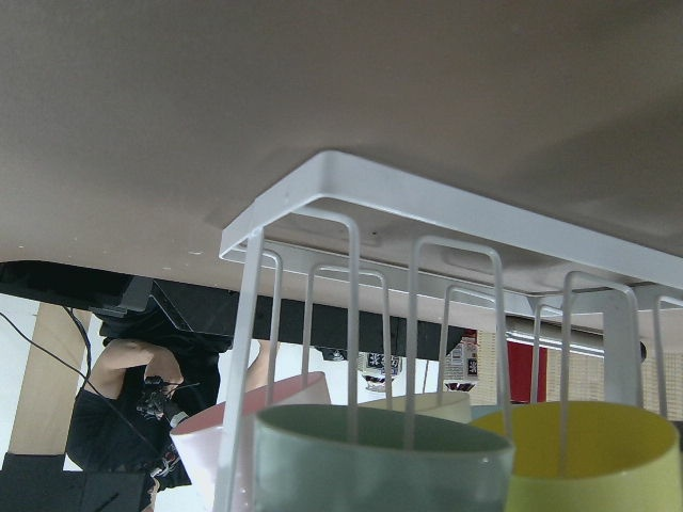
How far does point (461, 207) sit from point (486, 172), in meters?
0.018 m
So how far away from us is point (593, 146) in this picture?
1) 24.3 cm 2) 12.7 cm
2)
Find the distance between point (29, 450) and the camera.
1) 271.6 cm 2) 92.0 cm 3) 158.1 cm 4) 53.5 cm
2)
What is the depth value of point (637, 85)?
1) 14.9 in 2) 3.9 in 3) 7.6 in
2)
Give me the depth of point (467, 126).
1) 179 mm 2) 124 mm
2)
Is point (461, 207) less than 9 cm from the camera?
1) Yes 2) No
2)
